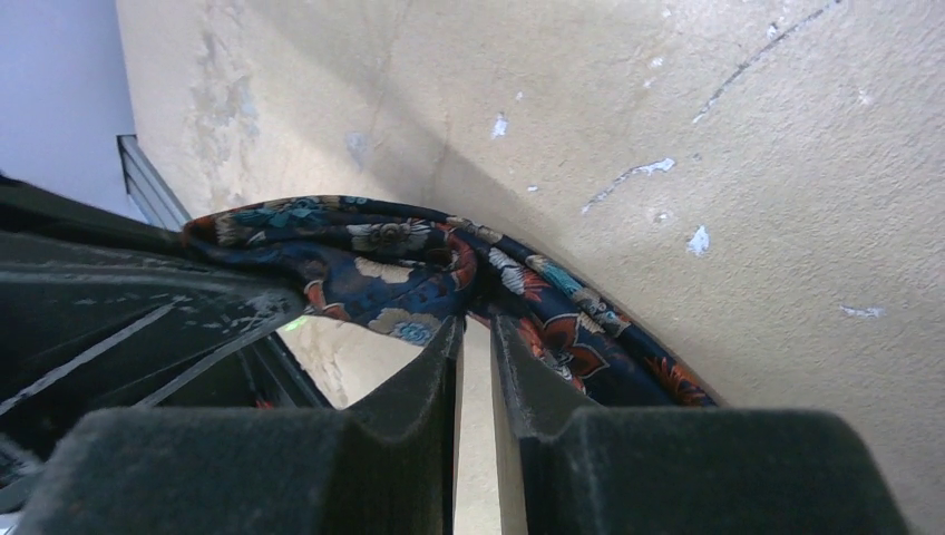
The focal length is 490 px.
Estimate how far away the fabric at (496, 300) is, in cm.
14.4
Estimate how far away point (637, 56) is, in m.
0.120
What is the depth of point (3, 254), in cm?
11.1
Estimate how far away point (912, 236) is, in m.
0.094
